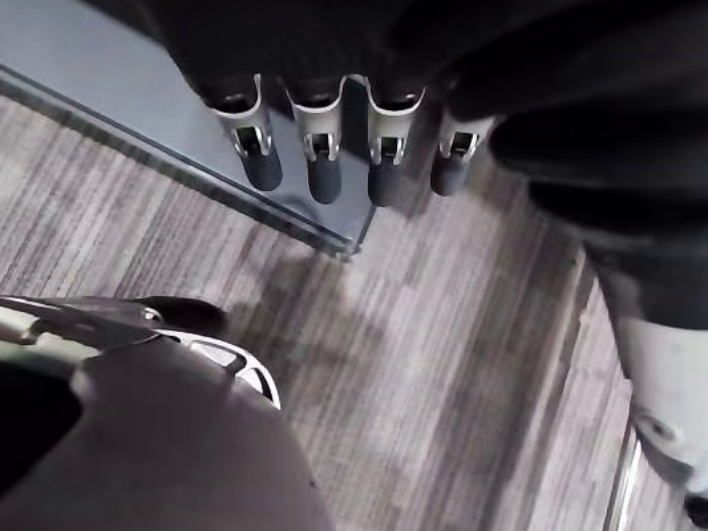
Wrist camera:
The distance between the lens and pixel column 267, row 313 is 23.5 inches.
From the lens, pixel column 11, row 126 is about 21.1 inches away.
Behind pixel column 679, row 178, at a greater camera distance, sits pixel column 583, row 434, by 26.8 inches.
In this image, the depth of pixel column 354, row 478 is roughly 23.8 inches.
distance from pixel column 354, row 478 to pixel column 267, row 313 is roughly 11.2 inches
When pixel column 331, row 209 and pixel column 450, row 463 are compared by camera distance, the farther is pixel column 450, row 463.
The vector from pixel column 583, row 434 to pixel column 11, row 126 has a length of 40.1 inches.
